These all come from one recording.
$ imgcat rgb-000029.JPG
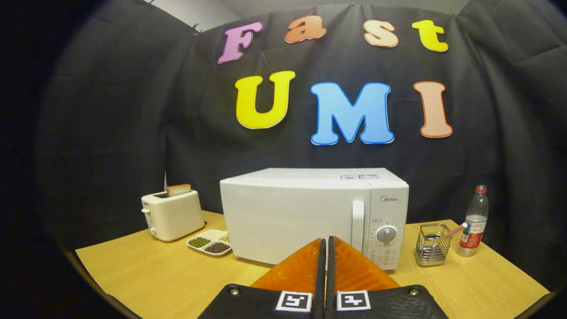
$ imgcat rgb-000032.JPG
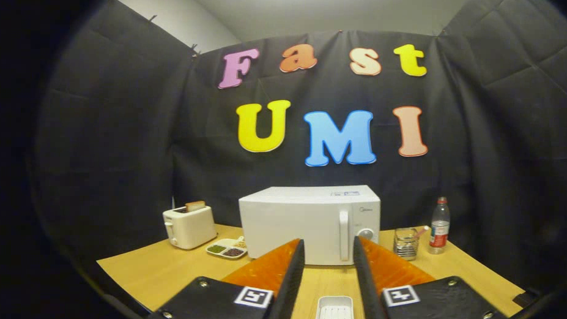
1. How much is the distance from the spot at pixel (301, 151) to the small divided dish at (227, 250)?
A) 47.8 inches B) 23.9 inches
B)
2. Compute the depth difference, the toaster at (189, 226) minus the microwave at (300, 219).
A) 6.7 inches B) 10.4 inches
A)
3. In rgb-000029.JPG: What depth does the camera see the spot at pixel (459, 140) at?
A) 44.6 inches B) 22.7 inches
B)
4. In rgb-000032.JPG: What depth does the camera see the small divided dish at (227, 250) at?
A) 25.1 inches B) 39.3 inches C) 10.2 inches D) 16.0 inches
A)
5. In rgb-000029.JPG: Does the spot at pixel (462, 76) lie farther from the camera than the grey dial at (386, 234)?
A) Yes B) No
A)
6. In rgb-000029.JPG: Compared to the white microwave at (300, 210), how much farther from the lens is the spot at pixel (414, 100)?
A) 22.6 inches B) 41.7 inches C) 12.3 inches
C)
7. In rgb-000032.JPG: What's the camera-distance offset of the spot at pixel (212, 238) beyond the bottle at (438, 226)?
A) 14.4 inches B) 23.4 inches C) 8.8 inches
A)
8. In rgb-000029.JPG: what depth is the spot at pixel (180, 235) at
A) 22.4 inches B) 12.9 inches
A)
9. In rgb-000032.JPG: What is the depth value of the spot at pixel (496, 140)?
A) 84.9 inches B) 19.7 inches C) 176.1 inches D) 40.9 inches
B)
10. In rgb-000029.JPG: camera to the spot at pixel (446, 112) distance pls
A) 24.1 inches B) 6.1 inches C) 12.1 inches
A)
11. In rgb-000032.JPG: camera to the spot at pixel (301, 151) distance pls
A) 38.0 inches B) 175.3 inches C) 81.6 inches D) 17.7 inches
A)
